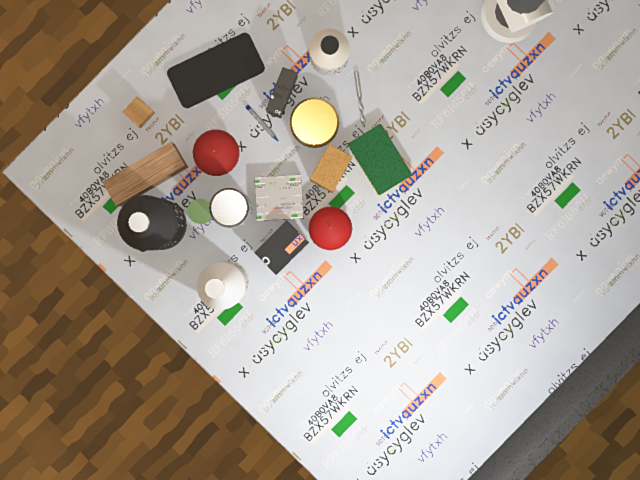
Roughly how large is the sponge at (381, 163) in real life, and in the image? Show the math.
True size ~ 10.3 cm
Opposite edges: (364, 134), (395, 185)
Size in pixels = sqrt((395 - 364)**2 + (185 - 134)**2) = 60 px
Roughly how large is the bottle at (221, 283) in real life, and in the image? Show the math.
True size ~ 7.3 cm
Opposite edges: (212, 264), (233, 305)
Size in pixels = sqrt((233 - 212)**2 + (305 - 264)**2) = 46 px
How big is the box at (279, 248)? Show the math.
True size ~ 7.7 cm
Opposite edges: (265, 263), (297, 231)
Size in pixels = sqrt((297 - 265)**2 + (263 - 231)**2) = 45 px
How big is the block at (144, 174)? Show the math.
True size ~ 13.7 cm
Opposite edges: (110, 194), (180, 154)
Size in pixels = sqrt((180 - 110)**2 + (194 - 154)**2) = 81 px
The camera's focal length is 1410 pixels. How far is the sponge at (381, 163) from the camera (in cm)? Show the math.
Distance = focal length * true size / size in pixels = 1410 * 10.3 / 60 = 242.1 cm
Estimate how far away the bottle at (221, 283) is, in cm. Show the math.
Distance = focal length * true size / size in pixels = 1410 * 7.3 / 46 = 223.8 cm
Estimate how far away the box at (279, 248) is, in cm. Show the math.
Distance = focal length * true size / size in pixels = 1410 * 7.7 / 45 = 241.3 cm
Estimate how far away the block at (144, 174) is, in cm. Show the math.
Distance = focal length * true size / size in pixels = 1410 * 13.7 / 81 = 238.5 cm
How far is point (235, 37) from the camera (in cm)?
244.8
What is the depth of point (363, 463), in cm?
245.5
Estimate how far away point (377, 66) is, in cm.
245.6
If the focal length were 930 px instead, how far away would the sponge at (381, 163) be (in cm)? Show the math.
Distance = focal length * true size / size in pixels = 930 * 10.3 / 60 = 159.7 cm
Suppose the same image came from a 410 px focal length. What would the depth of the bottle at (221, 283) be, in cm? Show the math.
Distance = focal length * true size / size in pixels = 410 * 7.3 / 46 = 65.1 cm
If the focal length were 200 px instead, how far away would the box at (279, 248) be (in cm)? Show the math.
Distance = focal length * true size / size in pixels = 200 * 7.7 / 45 = 34.2 cm
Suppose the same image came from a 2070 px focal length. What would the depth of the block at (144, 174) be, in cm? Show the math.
Distance = focal length * true size / size in pixels = 2070 * 13.7 / 81 = 350.1 cm
